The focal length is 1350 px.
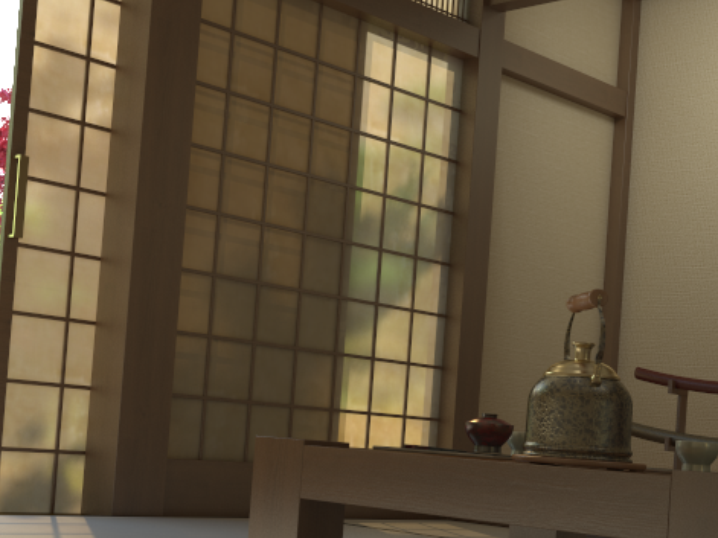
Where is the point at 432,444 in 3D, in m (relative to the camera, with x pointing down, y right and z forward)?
(0.84, 0.35, 6.50)

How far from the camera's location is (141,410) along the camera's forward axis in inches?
198

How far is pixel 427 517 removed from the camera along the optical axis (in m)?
6.39

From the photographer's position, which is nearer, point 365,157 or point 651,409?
point 365,157

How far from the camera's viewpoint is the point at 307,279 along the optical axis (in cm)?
588

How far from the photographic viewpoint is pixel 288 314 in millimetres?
5786

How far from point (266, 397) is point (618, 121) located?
3.06 meters

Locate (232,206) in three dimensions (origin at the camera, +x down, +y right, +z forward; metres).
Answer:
(-0.26, -0.52, 5.55)

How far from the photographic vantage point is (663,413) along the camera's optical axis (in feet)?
24.2

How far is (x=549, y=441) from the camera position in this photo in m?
2.25

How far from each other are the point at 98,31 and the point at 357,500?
324 centimetres

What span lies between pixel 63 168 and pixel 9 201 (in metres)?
0.29

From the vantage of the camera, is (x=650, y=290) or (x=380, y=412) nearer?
(x=380, y=412)

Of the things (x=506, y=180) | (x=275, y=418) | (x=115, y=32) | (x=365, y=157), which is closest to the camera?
(x=115, y=32)

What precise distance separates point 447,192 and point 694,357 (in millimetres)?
1712

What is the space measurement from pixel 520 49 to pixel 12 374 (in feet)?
10.9

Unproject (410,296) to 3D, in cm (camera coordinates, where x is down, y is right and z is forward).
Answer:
(13, 24, 641)

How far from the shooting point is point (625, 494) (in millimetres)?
2075

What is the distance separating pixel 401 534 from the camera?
519cm

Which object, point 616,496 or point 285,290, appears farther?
point 285,290

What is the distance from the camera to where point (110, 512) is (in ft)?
16.1

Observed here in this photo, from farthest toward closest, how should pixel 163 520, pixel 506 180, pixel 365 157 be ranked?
pixel 506 180 > pixel 365 157 > pixel 163 520

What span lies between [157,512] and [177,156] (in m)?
1.37
